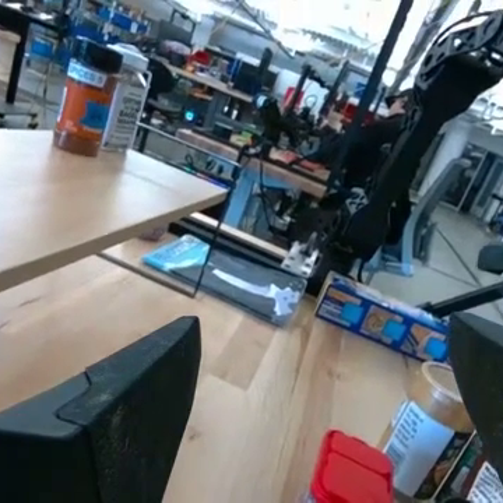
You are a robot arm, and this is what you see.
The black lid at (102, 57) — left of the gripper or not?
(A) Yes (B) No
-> A
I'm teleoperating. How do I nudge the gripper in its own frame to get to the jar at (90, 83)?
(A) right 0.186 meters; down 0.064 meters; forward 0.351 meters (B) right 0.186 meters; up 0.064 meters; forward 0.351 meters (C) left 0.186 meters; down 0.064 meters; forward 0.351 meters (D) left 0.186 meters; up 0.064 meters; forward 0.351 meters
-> D
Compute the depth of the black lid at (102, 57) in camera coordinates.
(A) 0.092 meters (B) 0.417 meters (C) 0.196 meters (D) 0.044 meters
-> B
